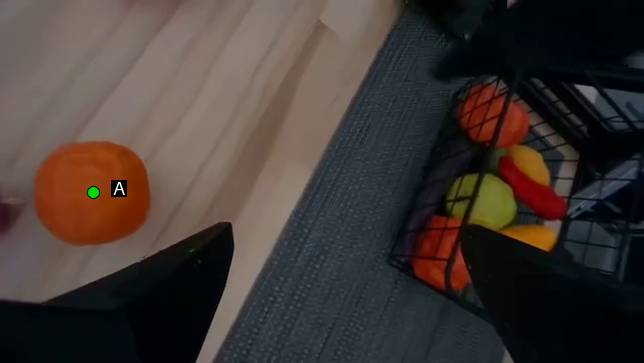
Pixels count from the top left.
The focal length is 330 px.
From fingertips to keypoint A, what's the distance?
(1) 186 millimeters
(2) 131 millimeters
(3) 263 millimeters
1
